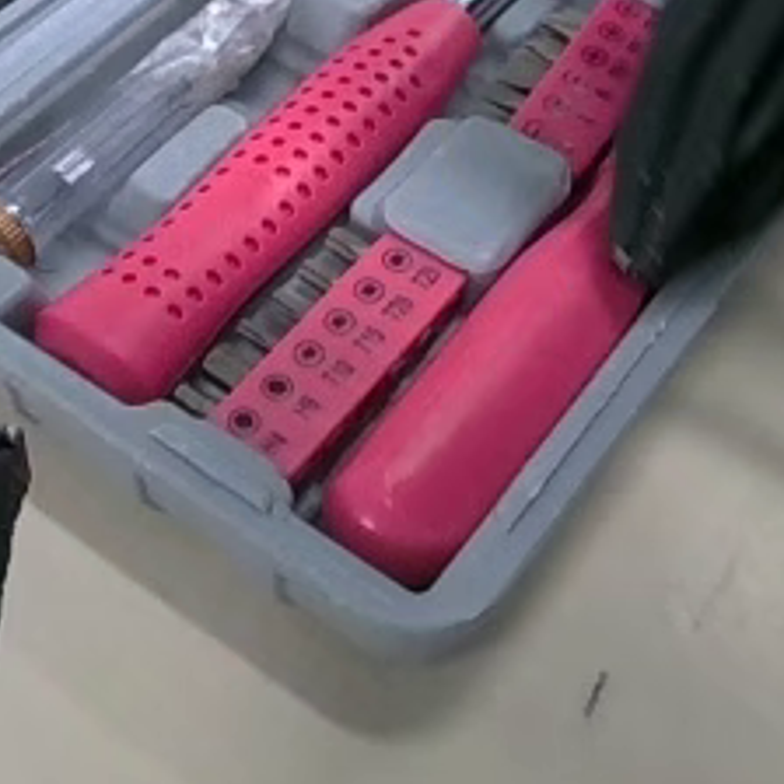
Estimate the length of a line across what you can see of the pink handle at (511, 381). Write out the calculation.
True size ≈ 2.1 cm
Edges: (452, 332), (557, 419)
Size in pixels = √((557 - 452)² + (419 - 332)²) = 136 px
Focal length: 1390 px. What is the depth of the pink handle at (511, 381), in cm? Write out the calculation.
Depth = focal length × true size / size in pixels = 1390 × 2.1 / 136 = 21.5 cm
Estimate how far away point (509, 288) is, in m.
0.21
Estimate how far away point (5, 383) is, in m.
0.20
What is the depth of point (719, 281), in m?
0.21
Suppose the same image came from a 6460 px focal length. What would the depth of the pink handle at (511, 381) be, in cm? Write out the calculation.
Depth = focal length × true size / size in pixels = 6460 × 2.1 / 136 = 99.8 cm
